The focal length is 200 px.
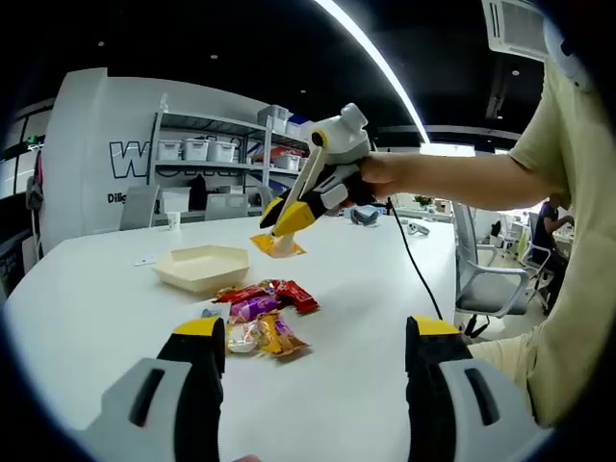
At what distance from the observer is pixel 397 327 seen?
0.231 meters

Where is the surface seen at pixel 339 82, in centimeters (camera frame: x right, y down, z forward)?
(46.3, -258.5, 282.7)

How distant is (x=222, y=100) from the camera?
2462 millimetres

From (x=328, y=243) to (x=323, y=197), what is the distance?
464 millimetres

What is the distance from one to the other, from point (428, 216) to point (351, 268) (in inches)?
113.53

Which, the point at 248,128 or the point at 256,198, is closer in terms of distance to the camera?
the point at 248,128

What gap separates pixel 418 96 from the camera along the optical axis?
2.810 meters

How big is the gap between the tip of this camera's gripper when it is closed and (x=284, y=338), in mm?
98

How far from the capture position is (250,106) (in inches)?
113.10

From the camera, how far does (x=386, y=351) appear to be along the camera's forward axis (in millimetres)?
187

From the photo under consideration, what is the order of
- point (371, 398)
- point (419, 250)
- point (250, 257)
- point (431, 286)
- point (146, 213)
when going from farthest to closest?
point (146, 213), point (419, 250), point (250, 257), point (431, 286), point (371, 398)

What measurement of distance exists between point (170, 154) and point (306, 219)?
7.346 feet

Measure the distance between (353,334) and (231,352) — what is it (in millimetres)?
144

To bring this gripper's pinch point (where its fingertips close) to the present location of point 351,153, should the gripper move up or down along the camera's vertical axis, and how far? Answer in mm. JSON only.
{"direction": "up", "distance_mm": 148}

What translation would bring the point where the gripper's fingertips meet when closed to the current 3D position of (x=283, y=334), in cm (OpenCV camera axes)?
(-2.9, 6.1, 7.5)

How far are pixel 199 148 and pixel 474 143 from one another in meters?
5.712

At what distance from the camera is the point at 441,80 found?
2062 millimetres

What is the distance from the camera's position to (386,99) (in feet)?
10.702

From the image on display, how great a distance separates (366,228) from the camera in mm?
1049

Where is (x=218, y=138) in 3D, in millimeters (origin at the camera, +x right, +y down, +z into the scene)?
(-1385, -1376, 2560)

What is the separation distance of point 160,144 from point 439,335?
7.939ft

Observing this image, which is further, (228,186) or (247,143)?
(247,143)

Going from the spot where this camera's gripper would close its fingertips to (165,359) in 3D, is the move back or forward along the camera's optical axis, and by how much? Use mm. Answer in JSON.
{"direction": "back", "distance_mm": 68}

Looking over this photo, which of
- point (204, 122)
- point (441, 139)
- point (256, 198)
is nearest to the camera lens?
point (204, 122)

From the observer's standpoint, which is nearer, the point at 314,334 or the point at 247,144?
the point at 314,334

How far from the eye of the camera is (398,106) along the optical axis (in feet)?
11.314

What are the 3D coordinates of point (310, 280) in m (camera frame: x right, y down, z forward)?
(-0.004, 0.094, 0.381)
